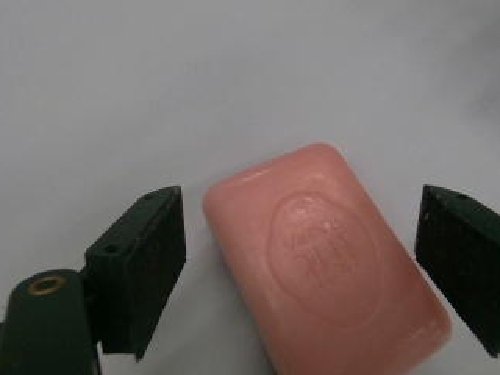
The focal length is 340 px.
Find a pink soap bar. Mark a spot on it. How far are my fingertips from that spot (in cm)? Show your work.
Where the fingertips would meet: pixel (294, 210), depth ≈ 11.4 cm
Pink soap bar: pixel (349, 314), depth ≈ 9.8 cm
Forward = object depth - fingertip depth = 9.8 - 11.4 = -1.6 cm
Right of the fingertips ≈ 1.4 cm
Down from the fingertips ≈ 2.9 cm
Distance = sqrt(forward^2 + right^2 + down^2) = sqrt((-1.6)^2 + 1.4^2 + 2.9^2) = 3.6 cm
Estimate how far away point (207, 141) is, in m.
0.149
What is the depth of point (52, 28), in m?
0.172
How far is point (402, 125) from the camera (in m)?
0.159
